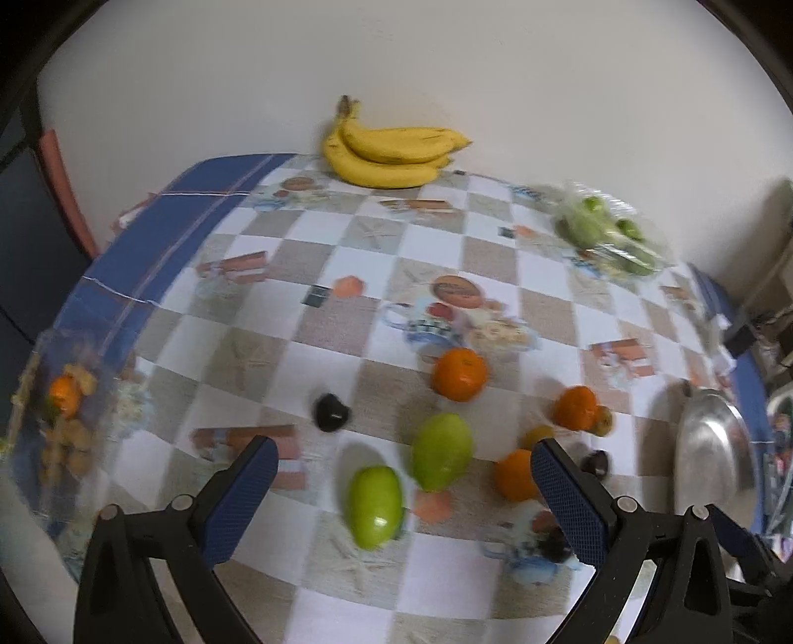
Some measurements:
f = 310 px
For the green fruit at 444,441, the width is 39 mm.
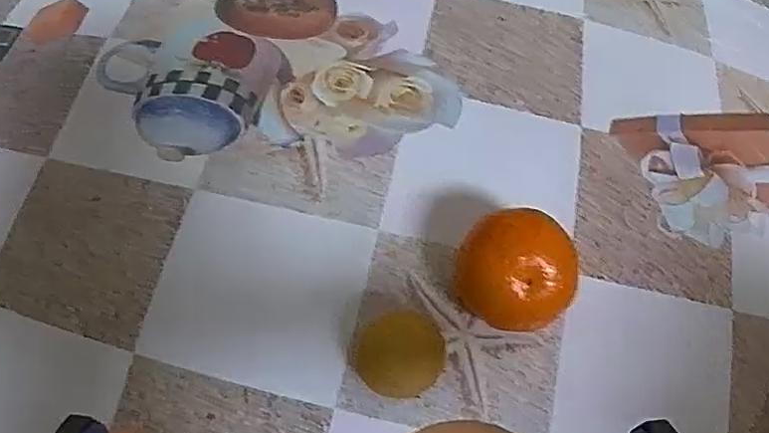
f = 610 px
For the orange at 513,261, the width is 36 mm.
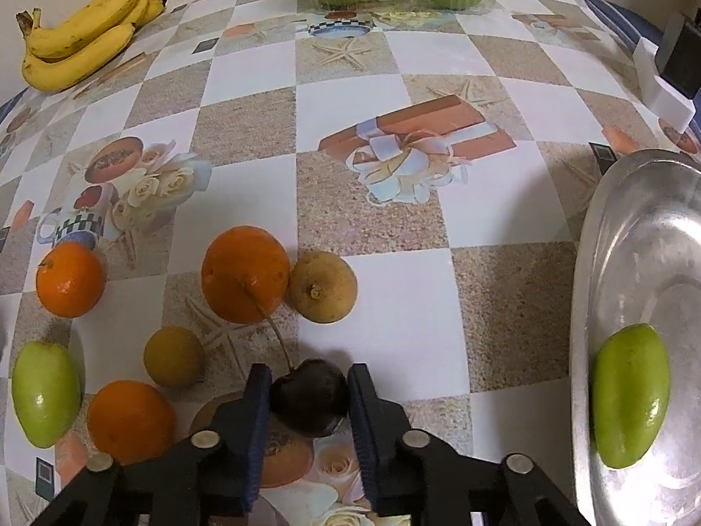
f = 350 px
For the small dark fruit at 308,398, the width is 26 mm.
